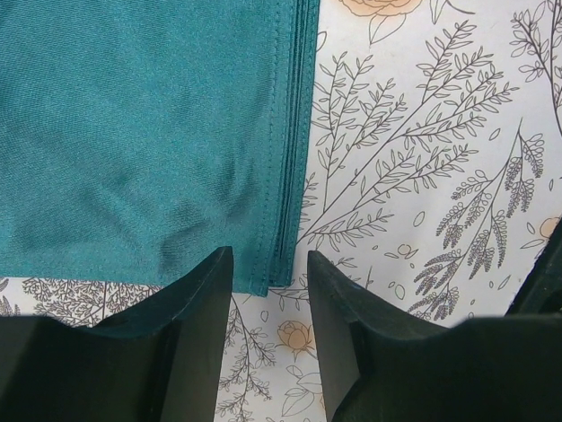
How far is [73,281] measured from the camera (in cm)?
18.2

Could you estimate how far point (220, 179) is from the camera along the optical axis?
0.513 ft

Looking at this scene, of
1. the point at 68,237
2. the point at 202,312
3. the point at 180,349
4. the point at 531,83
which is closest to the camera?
the point at 180,349

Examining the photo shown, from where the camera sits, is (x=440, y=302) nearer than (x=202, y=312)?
No

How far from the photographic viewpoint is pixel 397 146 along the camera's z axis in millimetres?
154

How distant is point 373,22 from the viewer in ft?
0.45

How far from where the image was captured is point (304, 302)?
0.18 meters

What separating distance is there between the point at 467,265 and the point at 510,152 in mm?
56

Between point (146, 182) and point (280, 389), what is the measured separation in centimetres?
13.8

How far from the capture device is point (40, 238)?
16.9 centimetres

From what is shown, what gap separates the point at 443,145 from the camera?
6.05 inches

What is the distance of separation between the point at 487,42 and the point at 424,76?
2.6 centimetres

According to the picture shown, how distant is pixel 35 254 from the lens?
17.1 centimetres

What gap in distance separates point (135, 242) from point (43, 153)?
0.189 ft

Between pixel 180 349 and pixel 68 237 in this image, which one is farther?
pixel 68 237

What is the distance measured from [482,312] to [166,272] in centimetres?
16.1

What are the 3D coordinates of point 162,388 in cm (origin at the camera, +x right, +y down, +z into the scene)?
(-2.0, 3.0, 5.8)

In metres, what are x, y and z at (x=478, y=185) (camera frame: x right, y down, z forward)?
(0.089, -0.011, 0.159)

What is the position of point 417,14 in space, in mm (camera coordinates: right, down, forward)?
(53, -76, 137)

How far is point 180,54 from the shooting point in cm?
14.1

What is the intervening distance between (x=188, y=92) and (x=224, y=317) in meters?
0.09

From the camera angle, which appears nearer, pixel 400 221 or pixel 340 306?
pixel 340 306

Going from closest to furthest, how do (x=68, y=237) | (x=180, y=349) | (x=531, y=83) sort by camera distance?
(x=180, y=349), (x=531, y=83), (x=68, y=237)
